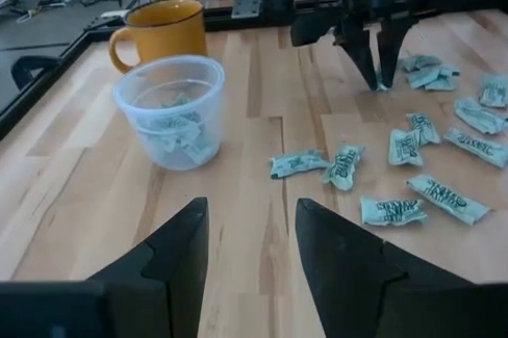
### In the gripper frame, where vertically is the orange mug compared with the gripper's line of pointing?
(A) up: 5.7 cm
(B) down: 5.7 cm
A

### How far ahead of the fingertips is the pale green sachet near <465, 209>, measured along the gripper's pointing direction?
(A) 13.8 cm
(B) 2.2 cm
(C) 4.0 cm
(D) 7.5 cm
A

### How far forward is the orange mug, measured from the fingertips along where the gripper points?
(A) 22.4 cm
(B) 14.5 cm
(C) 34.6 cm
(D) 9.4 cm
C

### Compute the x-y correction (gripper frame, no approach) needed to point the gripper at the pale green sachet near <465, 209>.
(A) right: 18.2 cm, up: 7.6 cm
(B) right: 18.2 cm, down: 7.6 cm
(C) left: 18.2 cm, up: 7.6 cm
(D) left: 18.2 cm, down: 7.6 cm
B

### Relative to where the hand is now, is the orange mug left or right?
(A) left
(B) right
A

